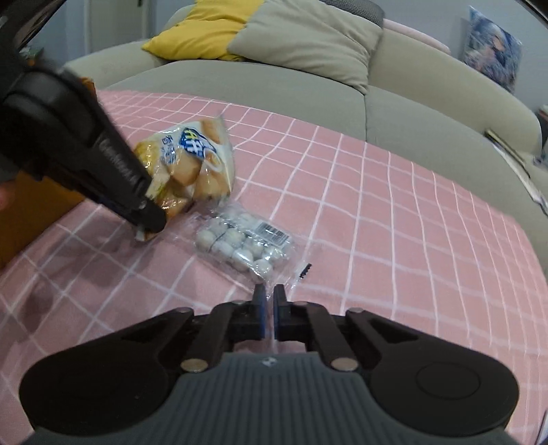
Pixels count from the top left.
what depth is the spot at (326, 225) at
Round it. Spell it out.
Twenty-two centimetres.
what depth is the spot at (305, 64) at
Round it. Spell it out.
Sixty-three centimetres.
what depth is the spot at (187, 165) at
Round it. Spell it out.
Seventeen centimetres.
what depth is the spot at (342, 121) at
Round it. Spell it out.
Forty-four centimetres.
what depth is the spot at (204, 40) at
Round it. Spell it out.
Sixty-five centimetres.
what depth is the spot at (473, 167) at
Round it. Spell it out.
Forty centimetres.
